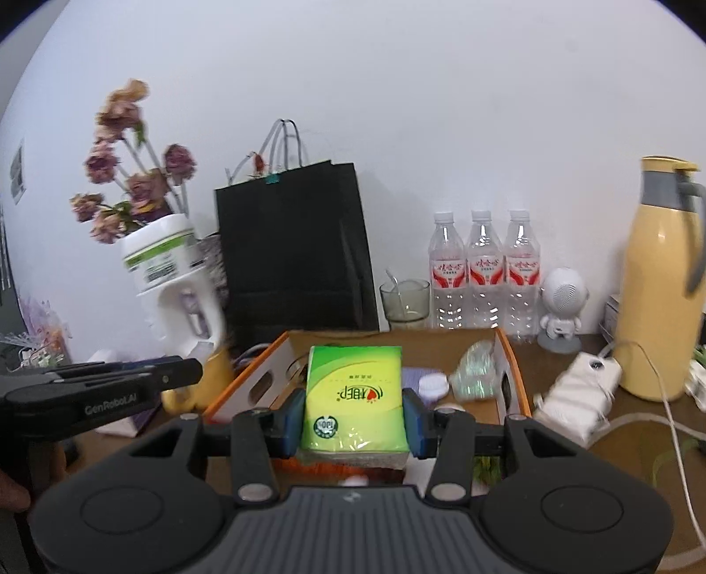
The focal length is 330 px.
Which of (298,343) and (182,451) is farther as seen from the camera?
(298,343)

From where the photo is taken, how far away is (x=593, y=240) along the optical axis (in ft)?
1.481

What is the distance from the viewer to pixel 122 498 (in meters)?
0.045

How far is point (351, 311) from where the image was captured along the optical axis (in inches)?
20.41

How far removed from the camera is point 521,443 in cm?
7.2

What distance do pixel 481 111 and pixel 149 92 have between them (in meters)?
0.804

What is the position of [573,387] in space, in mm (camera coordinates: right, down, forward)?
(261, 82, 322)

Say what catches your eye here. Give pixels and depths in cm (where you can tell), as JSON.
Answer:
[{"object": "crumpled wrapper", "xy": [475, 371], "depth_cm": 37.4}, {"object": "cardboard box", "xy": [508, 349], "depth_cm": 36.6}, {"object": "tabletop", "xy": [640, 446]}, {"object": "glass", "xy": [405, 300]}, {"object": "black paper bag", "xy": [296, 252], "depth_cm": 51.8}]

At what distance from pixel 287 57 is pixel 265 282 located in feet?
1.483

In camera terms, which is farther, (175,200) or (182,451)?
(175,200)

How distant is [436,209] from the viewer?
527 millimetres

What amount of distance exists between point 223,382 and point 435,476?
0.471 m

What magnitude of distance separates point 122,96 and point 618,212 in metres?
0.822

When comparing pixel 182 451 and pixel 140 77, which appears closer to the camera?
pixel 182 451

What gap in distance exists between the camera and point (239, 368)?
0.546 m

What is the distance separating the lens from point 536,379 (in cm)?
41.6

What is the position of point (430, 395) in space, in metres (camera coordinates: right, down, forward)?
(0.096, 0.098, 0.403)

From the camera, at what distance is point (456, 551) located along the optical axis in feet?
0.133
